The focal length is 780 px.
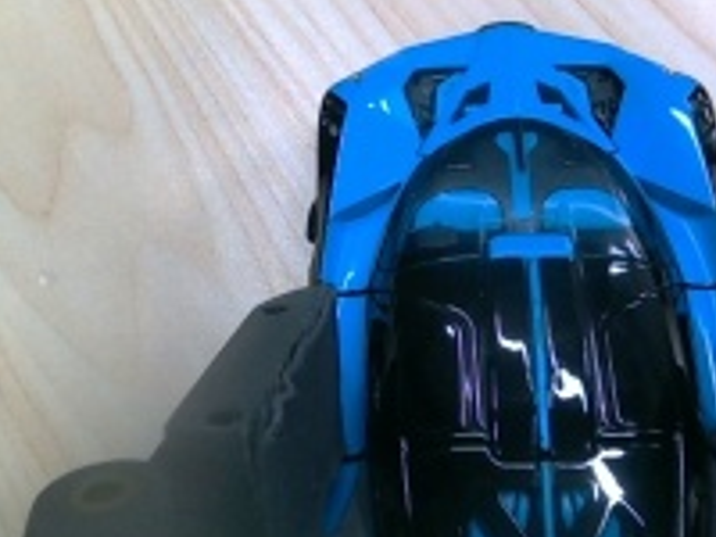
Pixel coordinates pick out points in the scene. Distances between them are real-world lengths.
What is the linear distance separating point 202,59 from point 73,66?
2.8 cm

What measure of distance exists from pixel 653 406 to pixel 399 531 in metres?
0.033

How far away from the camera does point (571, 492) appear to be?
0.086 m

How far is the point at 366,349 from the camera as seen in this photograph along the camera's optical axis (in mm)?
98

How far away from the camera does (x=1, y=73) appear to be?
7.20 inches

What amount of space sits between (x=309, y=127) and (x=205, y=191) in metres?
0.025

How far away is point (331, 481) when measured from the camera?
8.3cm

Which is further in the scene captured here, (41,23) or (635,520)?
(41,23)

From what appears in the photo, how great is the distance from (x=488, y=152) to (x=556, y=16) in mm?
64

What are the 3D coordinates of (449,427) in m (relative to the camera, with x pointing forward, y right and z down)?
(0.092, 0.011, 0.019)

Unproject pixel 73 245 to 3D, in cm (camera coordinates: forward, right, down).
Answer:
(15.7, -5.3, -0.4)

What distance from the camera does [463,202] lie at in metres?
0.117

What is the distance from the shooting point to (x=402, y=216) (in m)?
0.120

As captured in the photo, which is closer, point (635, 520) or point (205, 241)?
point (635, 520)

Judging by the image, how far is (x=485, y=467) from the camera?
0.089 metres

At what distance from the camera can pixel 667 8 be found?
168 millimetres

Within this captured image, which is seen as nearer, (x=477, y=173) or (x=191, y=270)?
(x=477, y=173)
